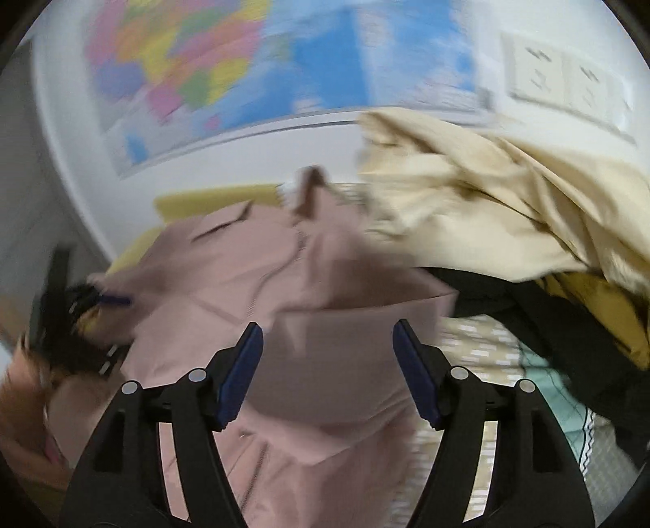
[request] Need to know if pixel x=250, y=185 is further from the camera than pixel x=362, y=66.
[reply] Yes
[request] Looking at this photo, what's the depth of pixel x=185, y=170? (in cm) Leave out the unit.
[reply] 45.9
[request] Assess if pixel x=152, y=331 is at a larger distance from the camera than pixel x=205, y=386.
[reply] Yes
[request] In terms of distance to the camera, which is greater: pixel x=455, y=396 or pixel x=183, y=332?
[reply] pixel x=183, y=332
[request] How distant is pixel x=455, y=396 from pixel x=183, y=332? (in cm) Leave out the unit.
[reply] 24.1
